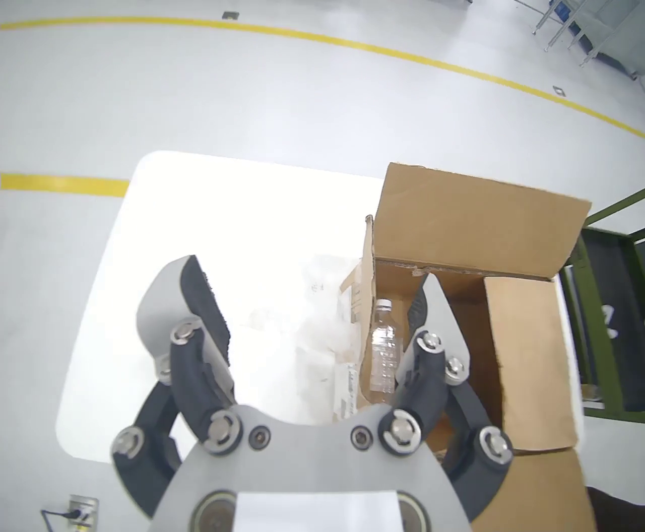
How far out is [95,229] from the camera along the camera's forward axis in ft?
3.37

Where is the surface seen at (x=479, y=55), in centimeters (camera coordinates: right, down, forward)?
(142.1, -183.0, 189.3)

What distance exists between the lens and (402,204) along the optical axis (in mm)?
290

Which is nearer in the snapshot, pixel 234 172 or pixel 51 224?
pixel 234 172

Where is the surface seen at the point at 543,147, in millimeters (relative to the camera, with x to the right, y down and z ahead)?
(1668, -877, 1623)

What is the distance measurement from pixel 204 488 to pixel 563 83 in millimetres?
3607

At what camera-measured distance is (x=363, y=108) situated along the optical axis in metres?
1.49

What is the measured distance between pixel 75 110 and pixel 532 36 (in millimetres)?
4211

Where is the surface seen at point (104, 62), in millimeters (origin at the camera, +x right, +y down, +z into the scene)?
(-1315, -1289, 1352)

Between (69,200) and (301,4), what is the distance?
2.17 meters

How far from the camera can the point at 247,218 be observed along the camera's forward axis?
0.50 m

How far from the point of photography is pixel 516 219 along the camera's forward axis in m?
0.30

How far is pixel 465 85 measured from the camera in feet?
5.61

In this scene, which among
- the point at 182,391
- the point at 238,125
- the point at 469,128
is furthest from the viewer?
the point at 469,128

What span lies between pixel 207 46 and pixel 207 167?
1.64 m

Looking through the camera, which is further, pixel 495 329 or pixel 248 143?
pixel 248 143

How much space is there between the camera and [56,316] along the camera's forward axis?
0.89m

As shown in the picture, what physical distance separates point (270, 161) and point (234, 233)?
0.93 m

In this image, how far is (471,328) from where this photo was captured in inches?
18.60

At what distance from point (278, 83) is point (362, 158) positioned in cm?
73.1

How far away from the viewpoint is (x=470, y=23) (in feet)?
6.79

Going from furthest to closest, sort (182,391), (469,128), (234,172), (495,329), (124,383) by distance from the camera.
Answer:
1. (469,128)
2. (234,172)
3. (124,383)
4. (495,329)
5. (182,391)
